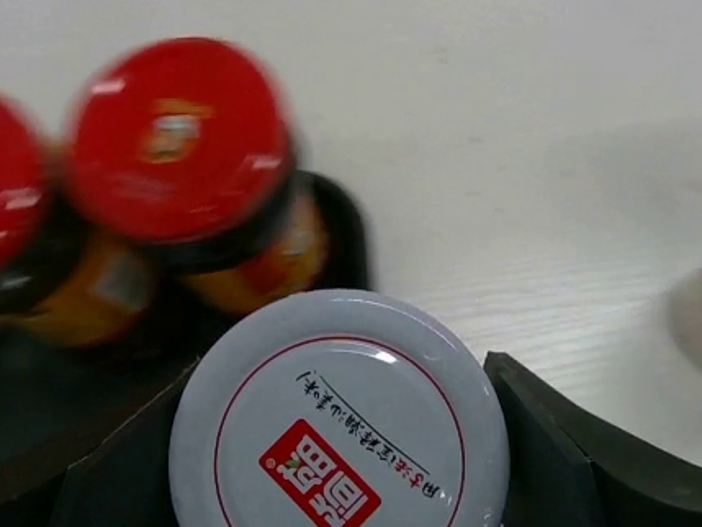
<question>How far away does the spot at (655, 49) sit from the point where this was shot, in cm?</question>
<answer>33.2 cm</answer>
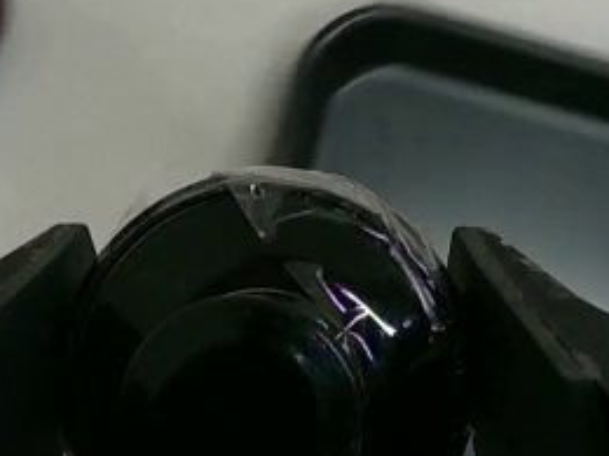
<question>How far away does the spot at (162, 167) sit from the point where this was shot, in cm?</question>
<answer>31.4 cm</answer>
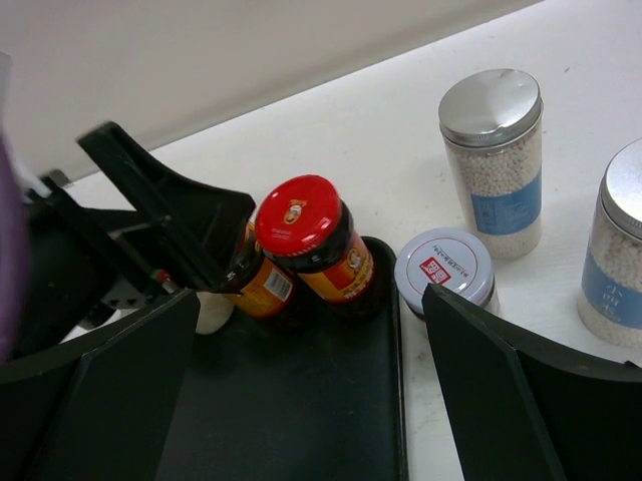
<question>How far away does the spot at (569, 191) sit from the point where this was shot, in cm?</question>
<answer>34.4 cm</answer>
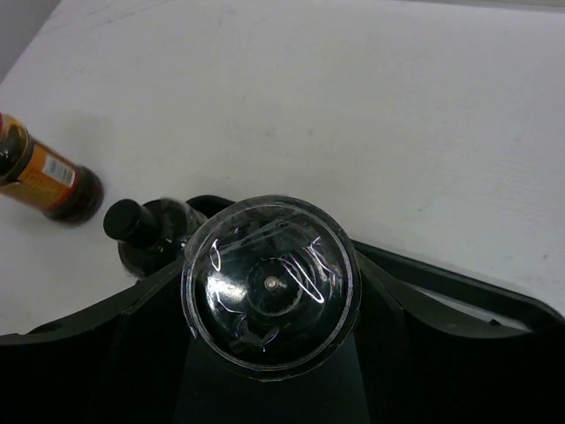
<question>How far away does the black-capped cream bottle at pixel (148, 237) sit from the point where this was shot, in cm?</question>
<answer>20.7 cm</answer>
